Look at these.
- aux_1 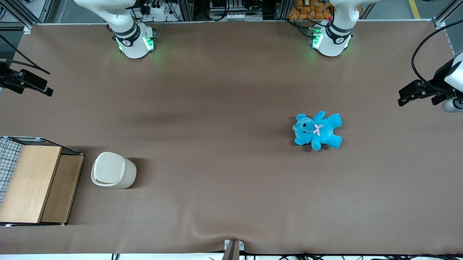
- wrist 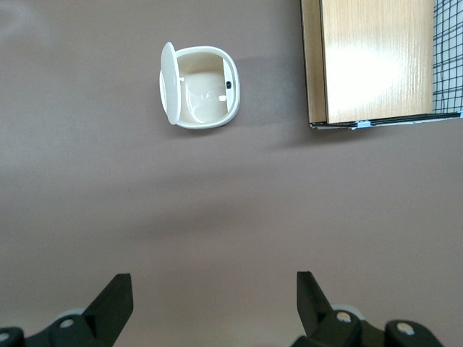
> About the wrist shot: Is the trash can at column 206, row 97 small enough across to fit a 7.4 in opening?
yep
